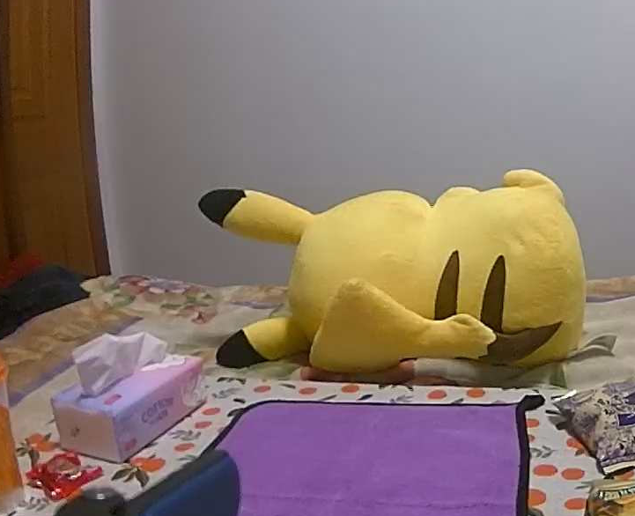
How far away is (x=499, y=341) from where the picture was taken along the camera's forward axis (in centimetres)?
74.5

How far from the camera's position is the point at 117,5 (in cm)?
210.9

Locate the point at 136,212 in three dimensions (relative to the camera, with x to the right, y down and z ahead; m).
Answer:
(-0.639, -0.162, 2.233)

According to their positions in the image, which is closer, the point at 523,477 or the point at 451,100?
the point at 523,477

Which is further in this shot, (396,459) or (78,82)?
(78,82)

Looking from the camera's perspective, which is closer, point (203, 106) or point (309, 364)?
point (309, 364)

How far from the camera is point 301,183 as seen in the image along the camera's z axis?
2004 mm

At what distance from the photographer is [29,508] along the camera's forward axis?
1.689 feet

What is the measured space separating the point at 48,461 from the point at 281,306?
2.039ft

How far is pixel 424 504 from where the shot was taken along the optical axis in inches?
18.71

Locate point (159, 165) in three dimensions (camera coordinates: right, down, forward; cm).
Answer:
(-54.2, -31.1, 216.3)

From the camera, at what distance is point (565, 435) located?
1.844 ft

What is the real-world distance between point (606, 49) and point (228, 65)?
1141 millimetres

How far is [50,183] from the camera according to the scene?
1.982m

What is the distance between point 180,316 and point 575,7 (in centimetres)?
133.5

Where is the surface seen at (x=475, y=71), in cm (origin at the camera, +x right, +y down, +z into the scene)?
(42.9, -53.2, 176.0)

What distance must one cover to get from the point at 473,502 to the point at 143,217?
6.344ft

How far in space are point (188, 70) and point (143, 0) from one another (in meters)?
0.326

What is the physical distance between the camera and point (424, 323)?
0.736 meters

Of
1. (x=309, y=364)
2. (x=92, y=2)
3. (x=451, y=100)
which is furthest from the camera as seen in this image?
(x=92, y=2)

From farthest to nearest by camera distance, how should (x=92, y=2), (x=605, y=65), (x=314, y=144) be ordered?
(x=92, y=2) → (x=314, y=144) → (x=605, y=65)

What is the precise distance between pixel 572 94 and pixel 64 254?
1.636 meters

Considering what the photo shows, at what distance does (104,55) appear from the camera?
85.17 inches
